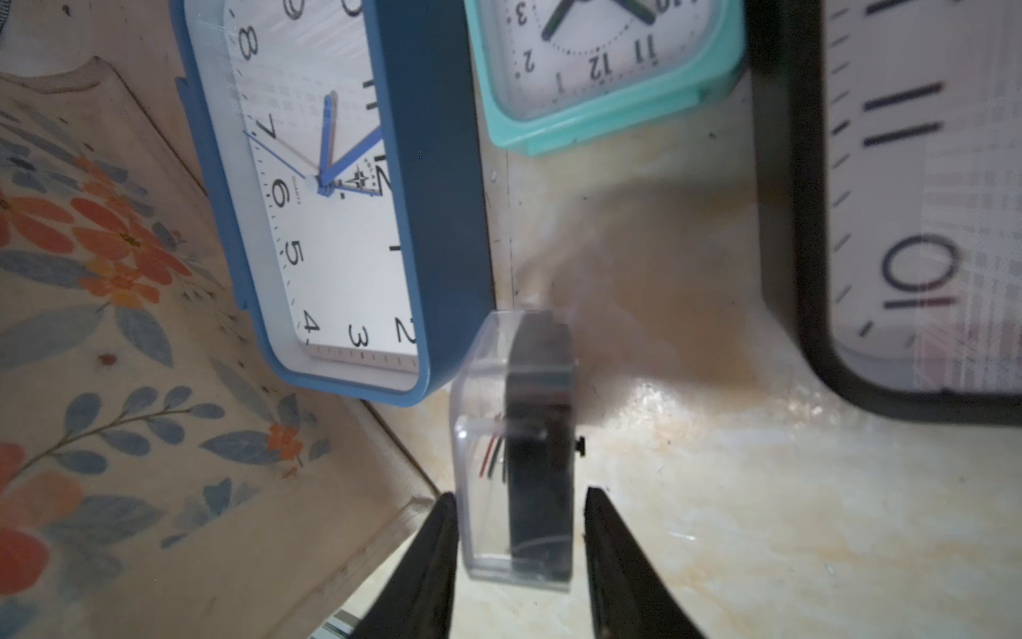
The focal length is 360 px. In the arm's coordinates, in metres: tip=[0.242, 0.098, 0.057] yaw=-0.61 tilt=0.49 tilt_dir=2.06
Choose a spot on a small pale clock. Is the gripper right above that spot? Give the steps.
Small pale clock: pixel (324, 91)
Going straight down, the gripper lands at: (516, 519)
Error right in the picture ≈ -0.082 m
Error up in the picture ≈ 0.111 m
Picture right, in the arm's axes = (cos(yaw), sin(yaw)) = (cos(-0.61), sin(-0.61)) = (0.820, -0.573)
Picture up, in the arm's axes = (-sin(yaw), cos(yaw)) = (0.573, 0.820)
Move = error right × picture right + error up × picture up = -0.082 × (0.820, -0.573) + 0.111 × (0.573, 0.820) = (-0.004, 0.138) m
New position = tip + move = (0.242, 0.098) + (-0.004, 0.138) = (0.238, 0.236) m
Distance to move = √((-0.004)² + 0.138²) = 0.138 m
Lined up (within 0.02 m)? 0.138 ≥ 0.02, so no
